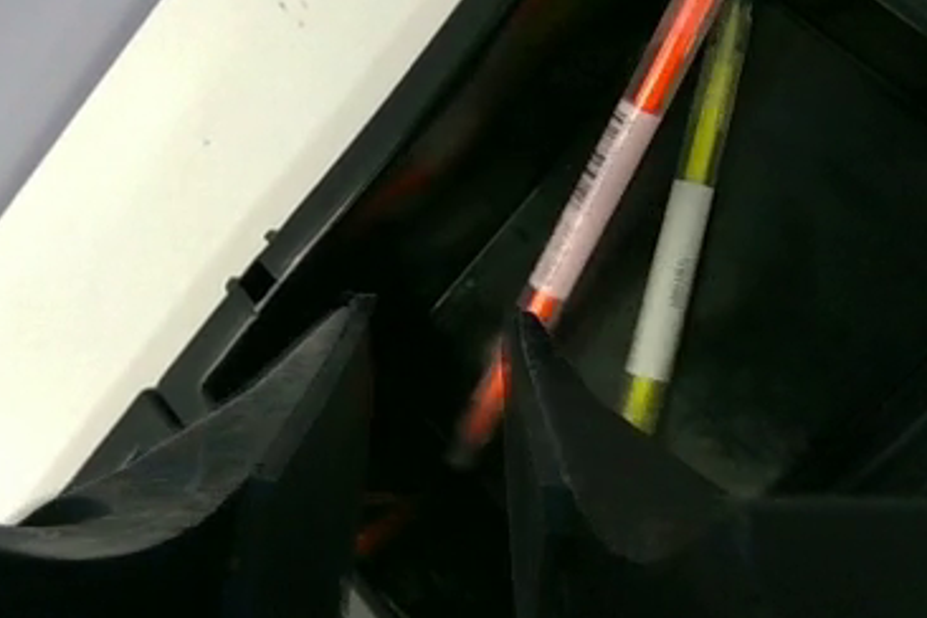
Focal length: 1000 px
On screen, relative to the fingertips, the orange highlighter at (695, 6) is higher.
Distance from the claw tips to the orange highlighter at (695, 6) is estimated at 10.8 centimetres.
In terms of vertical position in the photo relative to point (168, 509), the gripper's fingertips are further up.
